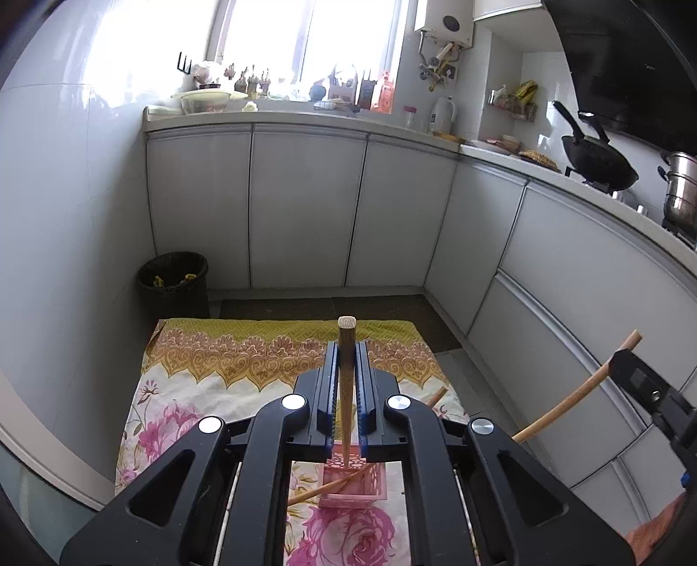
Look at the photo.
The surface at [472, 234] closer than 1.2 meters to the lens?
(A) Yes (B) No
A
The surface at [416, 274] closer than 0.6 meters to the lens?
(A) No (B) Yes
A
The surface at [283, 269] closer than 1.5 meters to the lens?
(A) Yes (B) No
A
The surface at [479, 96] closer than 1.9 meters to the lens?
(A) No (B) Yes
B
